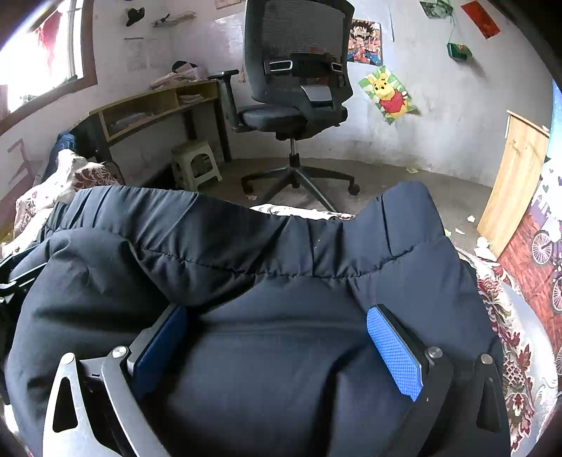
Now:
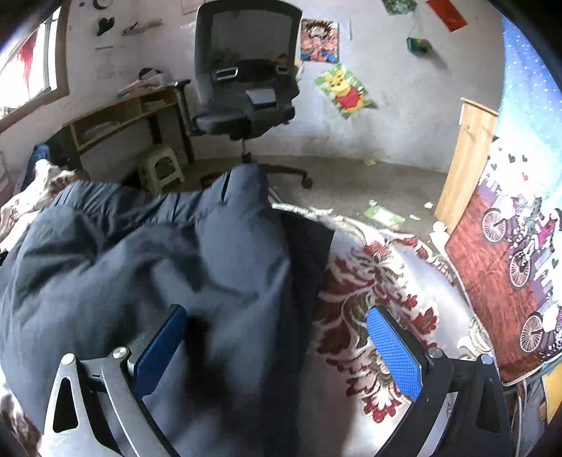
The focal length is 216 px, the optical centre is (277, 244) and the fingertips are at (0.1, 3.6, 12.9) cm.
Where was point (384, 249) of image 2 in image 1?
[495, 284]
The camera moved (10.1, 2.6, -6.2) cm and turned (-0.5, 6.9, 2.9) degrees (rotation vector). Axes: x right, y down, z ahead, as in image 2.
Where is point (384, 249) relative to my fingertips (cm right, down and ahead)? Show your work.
Same point in image 1: (495, 284)
Lens distortion: too large to triangulate
Depth by eye ≈ 23.4 cm
Right of the camera ≈ 12.7 cm
Down from the camera ≈ 0.6 cm
Offset = (right, down, depth) - fingertips = (12.7, 0.6, 23.4) - (0.1, 3.6, 12.9) = (12.6, -3.0, 10.5) cm
Between the fingers? no
